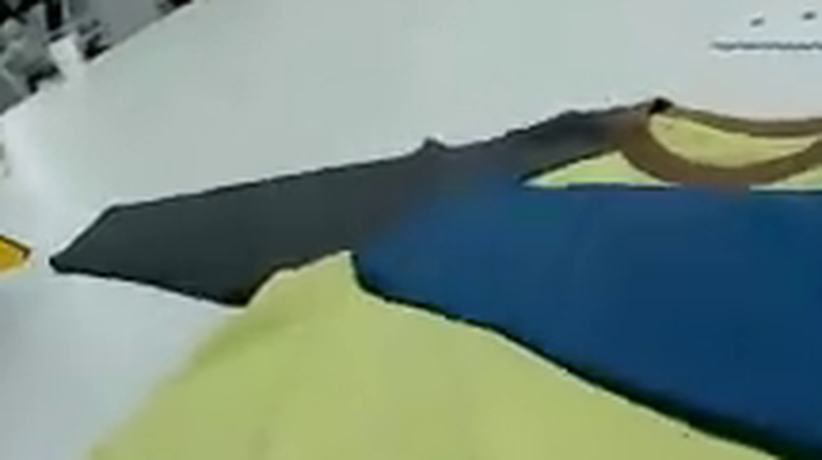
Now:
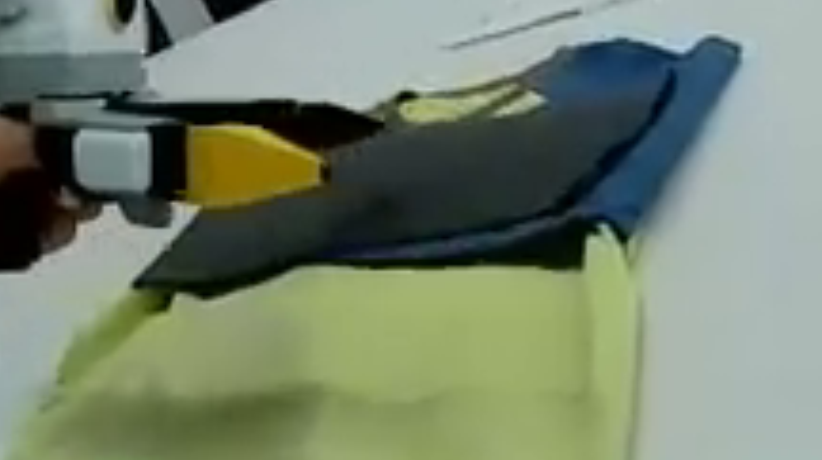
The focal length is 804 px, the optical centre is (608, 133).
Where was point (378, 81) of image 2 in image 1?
[624, 66]
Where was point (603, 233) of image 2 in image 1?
out of view
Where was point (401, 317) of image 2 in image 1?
out of view
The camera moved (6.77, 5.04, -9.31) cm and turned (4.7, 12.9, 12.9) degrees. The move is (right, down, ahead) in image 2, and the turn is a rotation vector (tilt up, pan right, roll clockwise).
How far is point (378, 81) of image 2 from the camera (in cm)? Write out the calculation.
Same point in image 1: (624, 66)
Lens distortion: small
With the camera's turn undone = (624, 66) rotated by (-4.7, -12.9, -12.9) degrees = (434, 150)
Parallax in y = 150 − 81 = 69 px
Pixels from centre = 150 − 133 = 17 px
Depth = (focal length × move down − pixels from centre × move ahead) ÷ parallax = (804 × 5.04 − 17 × (-9.31)) ÷ 69 = (4052.16 − (-158.27)) ÷ 69 = 4210.43 ÷ 69 = 61.0 cm
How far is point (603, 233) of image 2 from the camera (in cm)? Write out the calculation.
Same point in image 1: out of view, so can't triangulate
Estimated depth ≈ 27.5 cm
